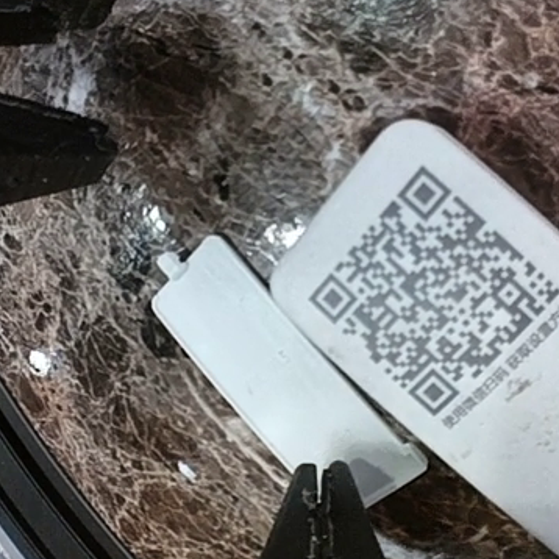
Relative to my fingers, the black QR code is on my right.
